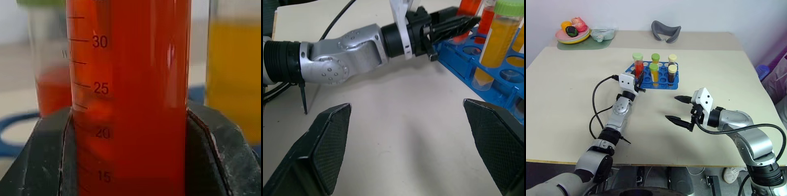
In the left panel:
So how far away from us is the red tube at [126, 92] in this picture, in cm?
roughly 7.5 cm
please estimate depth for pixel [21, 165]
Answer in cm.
roughly 6.9 cm
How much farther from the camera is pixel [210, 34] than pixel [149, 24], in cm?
roughly 9.1 cm
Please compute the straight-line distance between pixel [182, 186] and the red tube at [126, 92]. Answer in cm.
roughly 2.6 cm
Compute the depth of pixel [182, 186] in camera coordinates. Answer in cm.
roughly 8.6 cm
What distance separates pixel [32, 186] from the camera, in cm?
roughly 6.4 cm
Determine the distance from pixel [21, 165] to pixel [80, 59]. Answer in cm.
roughly 2.4 cm
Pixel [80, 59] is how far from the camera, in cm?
roughly 7.8 cm
